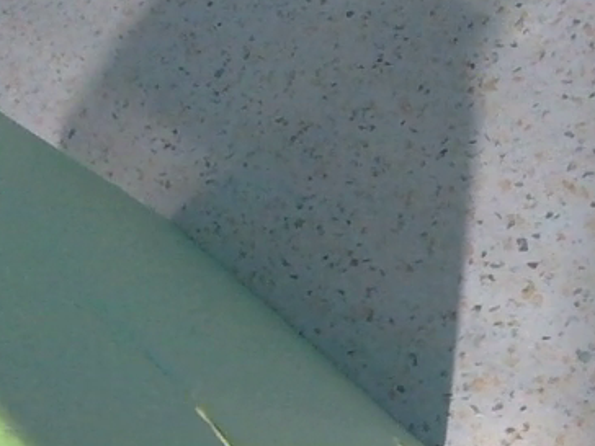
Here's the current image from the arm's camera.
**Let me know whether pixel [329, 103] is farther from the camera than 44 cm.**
nope

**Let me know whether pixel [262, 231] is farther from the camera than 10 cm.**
yep

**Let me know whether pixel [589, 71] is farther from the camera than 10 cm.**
yep

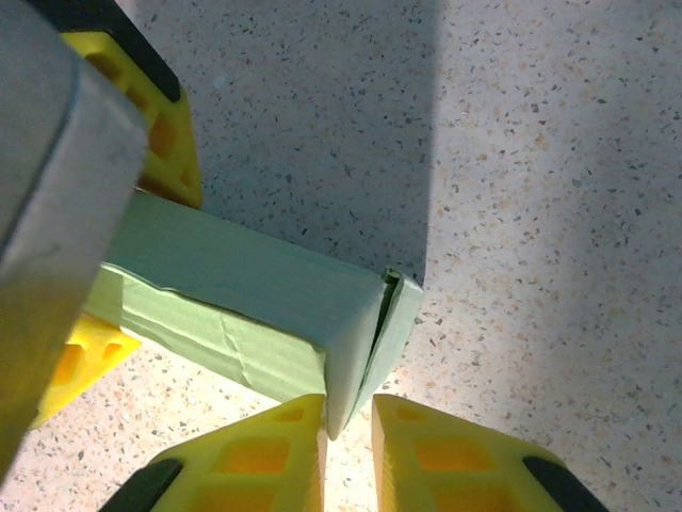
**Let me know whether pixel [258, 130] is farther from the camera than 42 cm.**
nope

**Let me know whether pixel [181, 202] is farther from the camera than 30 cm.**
nope

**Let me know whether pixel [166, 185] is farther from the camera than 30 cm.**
nope

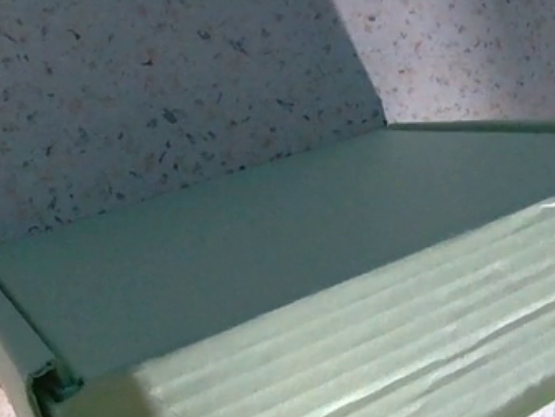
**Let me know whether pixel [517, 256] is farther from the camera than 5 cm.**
yep

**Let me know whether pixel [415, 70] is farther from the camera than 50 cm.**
nope

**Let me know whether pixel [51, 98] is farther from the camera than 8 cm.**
yep

